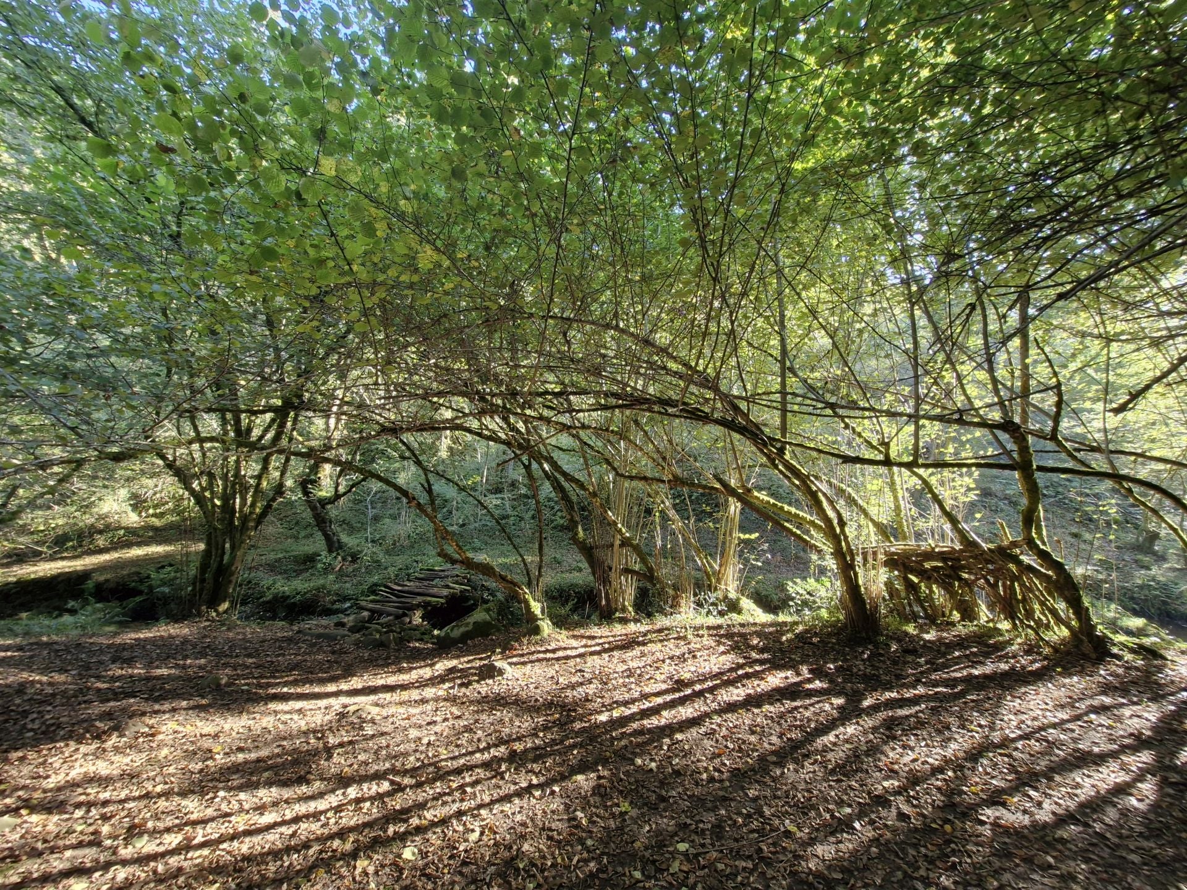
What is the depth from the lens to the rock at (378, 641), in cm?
437.9
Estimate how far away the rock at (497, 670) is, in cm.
333.4
